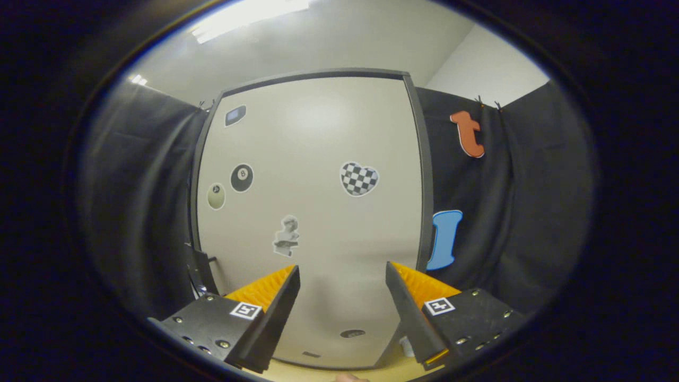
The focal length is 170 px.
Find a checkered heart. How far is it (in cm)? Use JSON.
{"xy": [352, 174], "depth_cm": 22.0}
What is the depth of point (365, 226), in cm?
21.5
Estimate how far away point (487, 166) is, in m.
0.608
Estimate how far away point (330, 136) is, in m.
0.224
